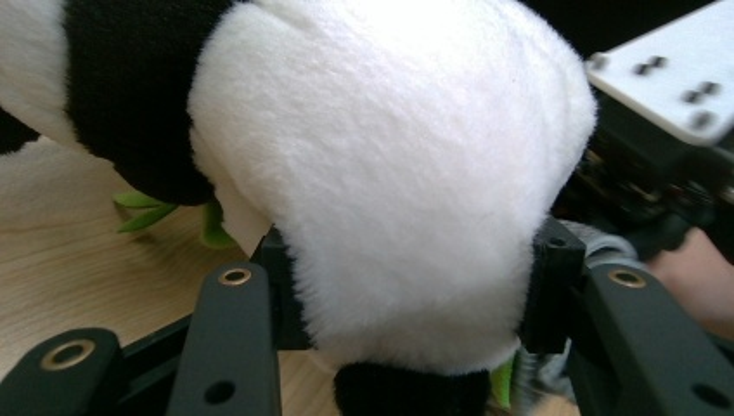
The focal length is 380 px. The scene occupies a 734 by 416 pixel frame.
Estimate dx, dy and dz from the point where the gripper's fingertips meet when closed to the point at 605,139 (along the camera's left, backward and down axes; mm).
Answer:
(-96, -52, -38)

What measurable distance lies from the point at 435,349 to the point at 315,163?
0.043 m

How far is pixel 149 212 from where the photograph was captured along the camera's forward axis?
18.0 centimetres

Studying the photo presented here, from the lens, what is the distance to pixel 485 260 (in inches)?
2.79

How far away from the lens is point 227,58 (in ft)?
0.245

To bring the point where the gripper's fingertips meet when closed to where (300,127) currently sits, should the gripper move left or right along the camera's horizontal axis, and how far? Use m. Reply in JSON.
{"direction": "left", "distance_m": 0.022}

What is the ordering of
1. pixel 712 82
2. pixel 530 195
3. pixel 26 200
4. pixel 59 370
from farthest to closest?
pixel 26 200 → pixel 712 82 → pixel 530 195 → pixel 59 370

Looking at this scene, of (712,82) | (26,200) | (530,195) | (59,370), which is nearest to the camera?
(59,370)

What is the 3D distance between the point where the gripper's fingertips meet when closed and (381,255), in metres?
0.044

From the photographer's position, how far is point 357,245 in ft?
0.230

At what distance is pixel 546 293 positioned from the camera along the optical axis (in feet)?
0.238

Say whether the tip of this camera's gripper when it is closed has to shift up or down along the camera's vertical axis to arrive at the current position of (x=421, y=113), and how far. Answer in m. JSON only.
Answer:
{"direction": "up", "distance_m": 0.024}

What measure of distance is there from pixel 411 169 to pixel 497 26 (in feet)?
0.110

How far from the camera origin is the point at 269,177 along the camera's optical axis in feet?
0.234

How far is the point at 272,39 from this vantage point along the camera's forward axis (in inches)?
2.81

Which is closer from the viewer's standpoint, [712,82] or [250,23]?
[250,23]

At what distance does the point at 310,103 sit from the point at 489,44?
0.116 ft

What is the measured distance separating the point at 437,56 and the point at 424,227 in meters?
0.031

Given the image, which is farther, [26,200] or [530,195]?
[26,200]

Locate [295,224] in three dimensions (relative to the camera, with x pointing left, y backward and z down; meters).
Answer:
(0.014, -0.072, 0.003)

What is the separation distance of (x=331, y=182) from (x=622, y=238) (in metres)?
0.157

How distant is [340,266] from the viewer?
72 mm

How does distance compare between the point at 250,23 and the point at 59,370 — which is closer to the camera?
the point at 59,370

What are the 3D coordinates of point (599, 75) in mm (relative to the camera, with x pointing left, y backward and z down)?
(-96, -153, -55)

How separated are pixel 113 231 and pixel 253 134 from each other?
13.8 centimetres

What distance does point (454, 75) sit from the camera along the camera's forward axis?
6.8 centimetres

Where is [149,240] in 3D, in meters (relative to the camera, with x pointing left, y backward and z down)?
(0.102, -0.176, 0.015)
